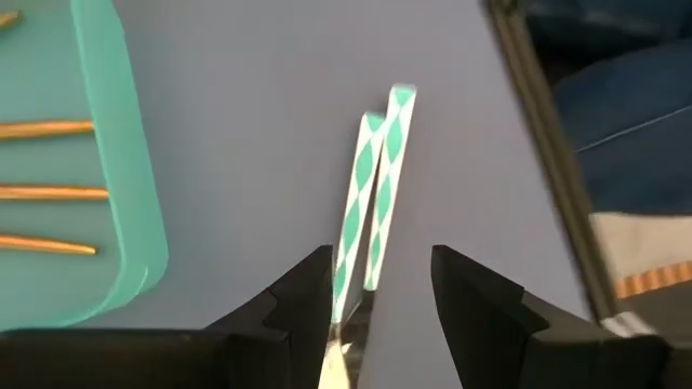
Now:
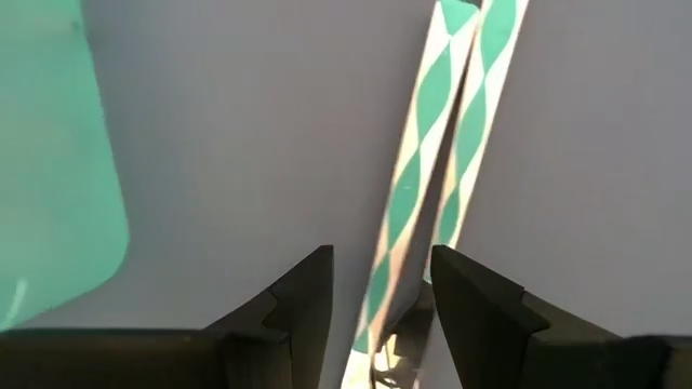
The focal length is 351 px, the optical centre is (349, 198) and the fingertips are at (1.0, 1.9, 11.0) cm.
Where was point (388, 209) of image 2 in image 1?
[343, 233]
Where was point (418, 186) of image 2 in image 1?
[358, 223]
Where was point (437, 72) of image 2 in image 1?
[365, 154]
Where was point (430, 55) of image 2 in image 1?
[361, 143]
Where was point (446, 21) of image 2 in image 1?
[369, 124]
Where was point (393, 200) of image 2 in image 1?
[344, 228]
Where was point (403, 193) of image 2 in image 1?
[350, 226]
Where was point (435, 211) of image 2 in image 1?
[368, 242]
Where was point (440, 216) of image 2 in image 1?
[371, 247]
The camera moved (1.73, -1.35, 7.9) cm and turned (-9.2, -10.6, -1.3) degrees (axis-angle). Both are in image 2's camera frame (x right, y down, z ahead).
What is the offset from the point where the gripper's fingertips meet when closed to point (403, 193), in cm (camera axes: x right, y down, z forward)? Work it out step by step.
In image 1: (350, 226)
Lens distortion: small
With the camera's turn undone = (350, 226) rotated by (9.2, 10.6, 1.3) degrees = (416, 170)
Disparity in y = 170 - 193 = -23 px
Pixels from centre = 170 - 198 = -28 px
Depth = (focal length * move down - pixels from centre * move ahead) / disparity = (351 * (-1.35) - (-28) * 7.9) / (-23) = (-473.85 - (-221.2)) / (-23) = -252.65 / (-23) = 11.0 cm
Right of the camera = (x - centre x) * depth / focal length = (403 - 349) * 11.0 / 351 = 1.7 cm
Down from the camera = (y - centre y) * depth / focal length = (193 - 198) * 11.0 / 351 = -0.2 cm
Offset = (right, down, depth) - fingertips = (1.7, -0.2, 11.0) - (1.0, 1.9, 11.0) = (0.7, -2.1, 0.0) cm
Is that point where the fingertips would close? no
